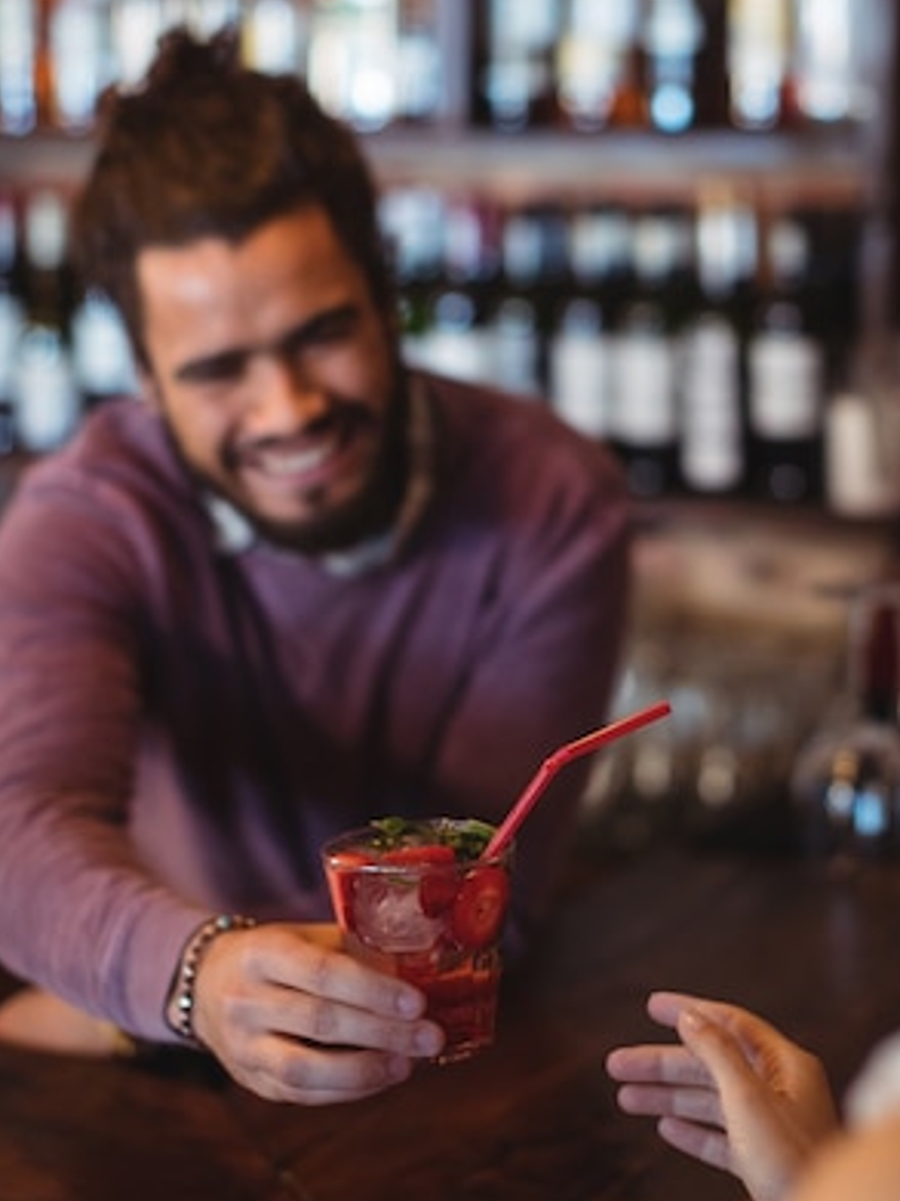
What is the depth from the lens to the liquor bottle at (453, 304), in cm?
364.6
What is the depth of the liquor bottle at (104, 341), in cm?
388.1
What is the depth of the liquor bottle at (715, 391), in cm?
343.4
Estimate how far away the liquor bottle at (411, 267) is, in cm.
370.5
